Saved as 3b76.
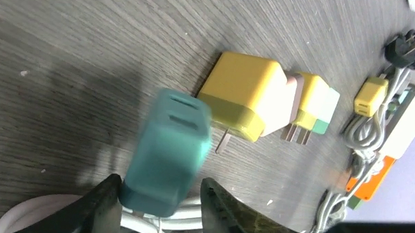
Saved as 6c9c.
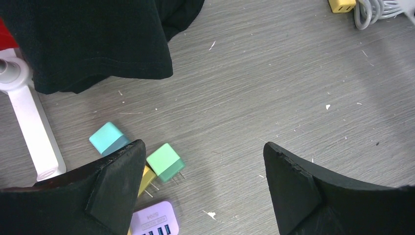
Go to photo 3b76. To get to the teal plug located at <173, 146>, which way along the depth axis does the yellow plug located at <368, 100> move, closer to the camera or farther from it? closer
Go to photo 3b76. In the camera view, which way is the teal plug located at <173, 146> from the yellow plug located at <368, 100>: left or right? left
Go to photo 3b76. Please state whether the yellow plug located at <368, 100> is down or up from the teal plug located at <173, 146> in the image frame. up
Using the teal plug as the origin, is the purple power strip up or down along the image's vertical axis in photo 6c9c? down
